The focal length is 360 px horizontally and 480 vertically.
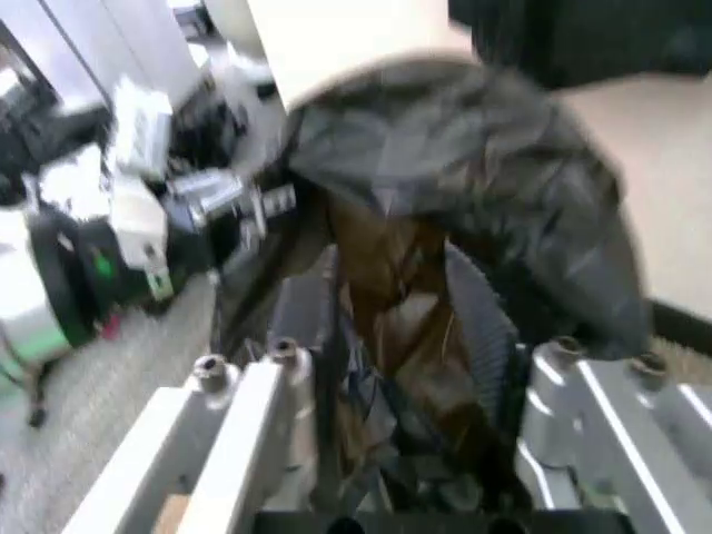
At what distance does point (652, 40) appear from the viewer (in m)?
0.30

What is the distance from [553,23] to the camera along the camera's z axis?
0.30 m

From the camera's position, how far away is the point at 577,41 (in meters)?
0.30

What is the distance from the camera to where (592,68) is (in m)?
0.31

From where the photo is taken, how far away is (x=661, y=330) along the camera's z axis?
0.54 meters

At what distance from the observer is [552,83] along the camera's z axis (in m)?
0.33

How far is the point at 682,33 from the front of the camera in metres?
0.29

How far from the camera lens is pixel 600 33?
29.9cm
